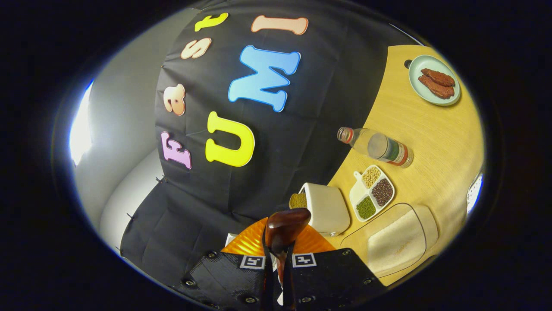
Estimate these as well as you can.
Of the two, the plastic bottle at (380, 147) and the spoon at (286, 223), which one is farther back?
the plastic bottle
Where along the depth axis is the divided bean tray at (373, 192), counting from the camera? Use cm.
Looks like 33.0 centimeters.
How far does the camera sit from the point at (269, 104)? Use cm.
That's 58.1 centimeters.
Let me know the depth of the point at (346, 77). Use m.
Roughly 0.442 meters from the viewpoint.
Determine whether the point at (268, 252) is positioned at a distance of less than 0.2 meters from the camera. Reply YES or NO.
YES
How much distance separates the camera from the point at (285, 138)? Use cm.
64.5 centimeters.
